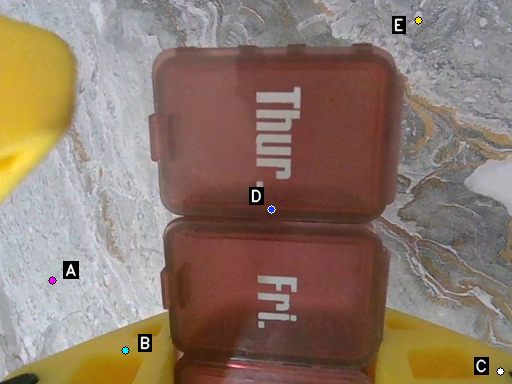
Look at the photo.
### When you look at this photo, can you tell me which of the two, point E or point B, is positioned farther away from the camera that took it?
Point E.

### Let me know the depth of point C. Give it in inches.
2.4 inches.

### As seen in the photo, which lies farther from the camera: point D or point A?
Point A.

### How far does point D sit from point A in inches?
7.5 inches.

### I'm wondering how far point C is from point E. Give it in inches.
4.6 inches.

